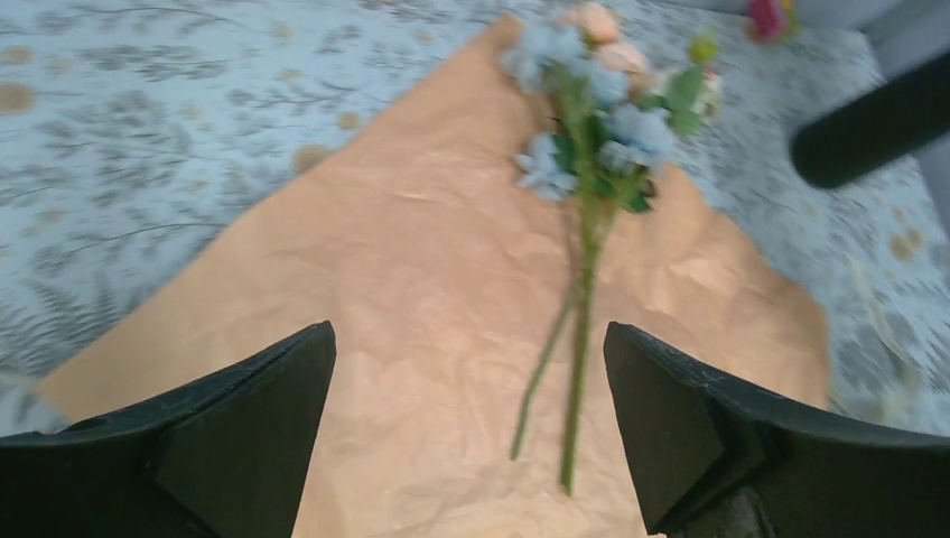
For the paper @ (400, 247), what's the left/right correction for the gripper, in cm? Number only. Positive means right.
-6.5

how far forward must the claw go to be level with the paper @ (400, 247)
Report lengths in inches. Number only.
8.1

